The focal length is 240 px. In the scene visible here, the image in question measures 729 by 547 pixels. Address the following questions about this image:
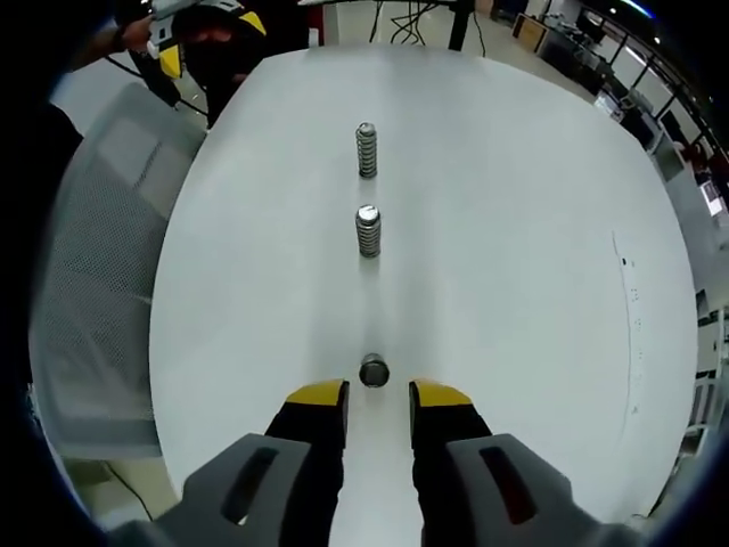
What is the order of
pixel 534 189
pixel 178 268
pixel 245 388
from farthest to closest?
pixel 534 189, pixel 178 268, pixel 245 388

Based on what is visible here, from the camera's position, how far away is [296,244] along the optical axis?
0.193 m

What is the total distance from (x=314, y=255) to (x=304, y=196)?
6.1 centimetres

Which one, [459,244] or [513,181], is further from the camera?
[513,181]

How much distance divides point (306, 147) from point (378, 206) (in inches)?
4.33

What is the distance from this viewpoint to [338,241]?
19.4 cm

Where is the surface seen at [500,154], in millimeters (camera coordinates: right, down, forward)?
(147, -144, 225)

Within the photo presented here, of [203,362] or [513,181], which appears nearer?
[203,362]

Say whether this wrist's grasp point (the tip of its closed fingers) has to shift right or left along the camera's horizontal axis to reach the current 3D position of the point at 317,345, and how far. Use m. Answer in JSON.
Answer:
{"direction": "left", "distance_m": 0.046}

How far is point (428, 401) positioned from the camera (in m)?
0.086

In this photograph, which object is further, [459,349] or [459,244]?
[459,244]

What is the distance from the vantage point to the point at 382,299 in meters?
0.181

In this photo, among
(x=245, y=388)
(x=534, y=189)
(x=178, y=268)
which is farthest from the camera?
(x=534, y=189)

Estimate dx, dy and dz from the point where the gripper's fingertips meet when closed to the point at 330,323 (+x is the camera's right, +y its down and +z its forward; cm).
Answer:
(-3.6, -2.8, 5.1)

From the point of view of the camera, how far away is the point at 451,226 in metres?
0.198

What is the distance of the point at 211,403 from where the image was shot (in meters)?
0.155

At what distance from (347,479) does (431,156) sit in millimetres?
305

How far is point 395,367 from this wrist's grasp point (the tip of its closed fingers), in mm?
44

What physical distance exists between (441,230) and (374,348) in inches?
4.36

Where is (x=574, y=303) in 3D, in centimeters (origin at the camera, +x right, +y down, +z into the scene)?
(20.2, 2.5, 18.0)

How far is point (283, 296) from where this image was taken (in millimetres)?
181

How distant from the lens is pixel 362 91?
0.254 meters

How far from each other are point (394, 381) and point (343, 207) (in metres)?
0.147

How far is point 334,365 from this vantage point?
0.168m

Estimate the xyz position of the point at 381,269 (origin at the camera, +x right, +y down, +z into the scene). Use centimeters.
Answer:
(0.6, -0.7, 18.7)

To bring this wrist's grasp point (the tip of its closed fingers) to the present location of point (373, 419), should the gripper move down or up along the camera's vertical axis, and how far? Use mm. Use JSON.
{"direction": "down", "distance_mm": 43}

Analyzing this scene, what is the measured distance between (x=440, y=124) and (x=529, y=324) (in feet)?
0.772
